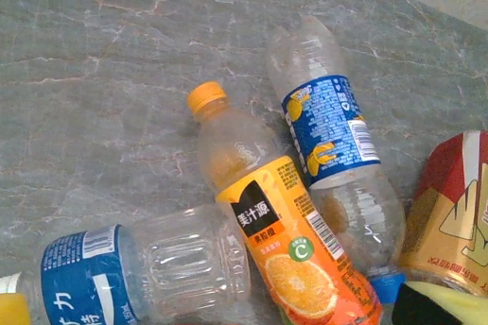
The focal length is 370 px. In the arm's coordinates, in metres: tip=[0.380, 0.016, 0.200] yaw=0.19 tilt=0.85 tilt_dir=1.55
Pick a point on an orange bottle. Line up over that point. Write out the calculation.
Orange bottle: pixel (300, 259)
Going straight down, the gripper lands at: (160, 307)
Error right in the picture ≈ 0.088 m
Error up in the picture ≈ 0.028 m
Picture right, in the arm's axes = (cos(yaw), sin(yaw)) = (cos(0.19), sin(0.19)) = (0.982, 0.189)
Picture up, in the arm's axes = (-sin(yaw), cos(yaw)) = (-0.189, 0.982)
Move = error right * picture right + error up * picture up = 0.088 * (0.982, 0.189) + 0.028 * (-0.189, 0.982) = (0.081, 0.044) m
Goal = tip + move = (0.380, 0.016) + (0.081, 0.044) = (0.461, 0.060) m
Length of the move = sqrt(0.081^2 + 0.044^2) = 0.092 m
Lined up already (within 0.02 m)? 0.092 >= 0.02, so no
